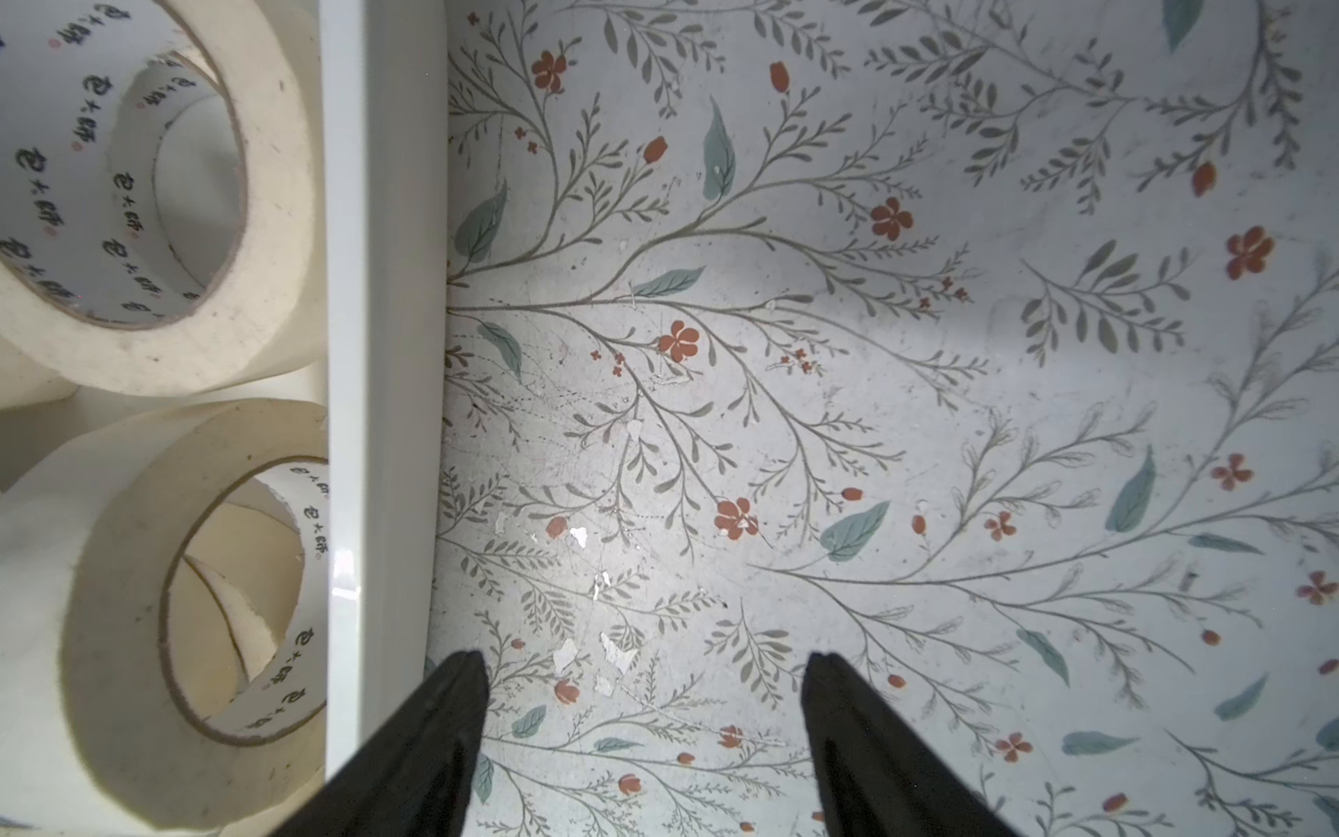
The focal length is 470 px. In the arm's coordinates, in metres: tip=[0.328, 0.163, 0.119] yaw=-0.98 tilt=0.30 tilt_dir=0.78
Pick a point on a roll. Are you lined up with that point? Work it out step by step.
Roll: pixel (118, 762)
Spot straight below the gripper: (667, 489)
Error right in the picture ≈ -0.118 m
Error up in the picture ≈ -0.024 m
Picture right, in the arm's axes = (cos(yaw), sin(yaw)) = (cos(-0.98), sin(-0.98)) = (0.557, -0.830)
Picture up, in the arm's axes = (-sin(yaw), cos(yaw)) = (0.830, 0.557)
Move = error right * picture right + error up * picture up = -0.118 * (0.557, -0.830) + (-0.024) * (0.830, 0.557) = (-0.086, 0.085) m
Goal = tip + move = (0.328, 0.163) + (-0.086, 0.085) = (0.242, 0.248) m
Distance to move = sqrt((-0.086)^2 + 0.085^2) = 0.121 m
Lined up (within 0.02 m)? 0.121 >= 0.02, so no
